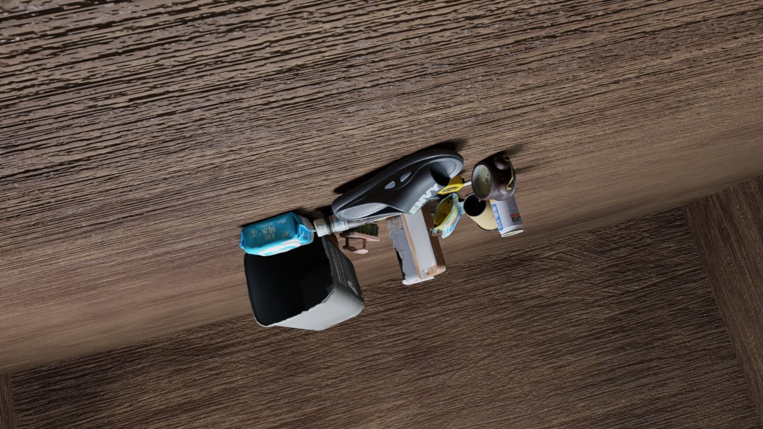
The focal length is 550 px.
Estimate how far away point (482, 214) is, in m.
1.343
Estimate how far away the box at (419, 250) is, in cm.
131.6
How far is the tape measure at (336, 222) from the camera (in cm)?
119.1
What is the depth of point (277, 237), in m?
1.075
